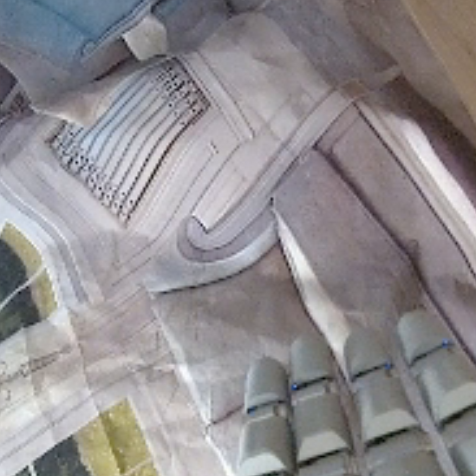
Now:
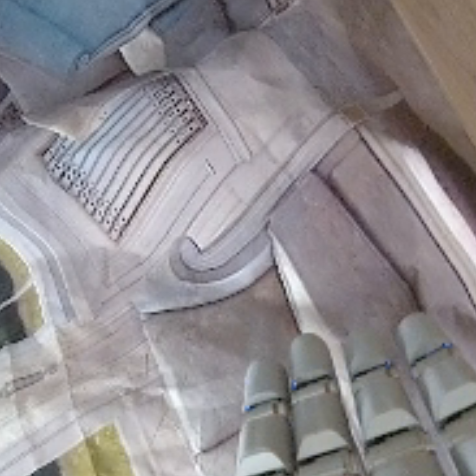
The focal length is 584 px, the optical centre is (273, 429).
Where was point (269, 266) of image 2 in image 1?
[273, 243]
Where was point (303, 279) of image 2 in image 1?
[306, 254]
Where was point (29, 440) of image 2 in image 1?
[47, 418]
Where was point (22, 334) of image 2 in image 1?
[35, 317]
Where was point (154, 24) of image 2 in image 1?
[156, 10]
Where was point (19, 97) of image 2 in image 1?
[26, 87]
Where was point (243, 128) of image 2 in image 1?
[245, 108]
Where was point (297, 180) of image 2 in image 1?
[299, 157]
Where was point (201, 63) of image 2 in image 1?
[203, 46]
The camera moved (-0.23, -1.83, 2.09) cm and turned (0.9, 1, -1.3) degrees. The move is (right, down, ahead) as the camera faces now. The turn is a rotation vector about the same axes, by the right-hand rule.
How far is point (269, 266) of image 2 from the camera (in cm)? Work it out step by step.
Same point in image 1: (273, 243)
Lens distortion: small, but non-square pixels can throw off triangulation
Depth by eye ≈ 63.7 cm
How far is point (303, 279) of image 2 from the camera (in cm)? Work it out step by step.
Same point in image 1: (306, 254)
Lens distortion: small, but non-square pixels can throw off triangulation
Depth by eye ≈ 61.9 cm
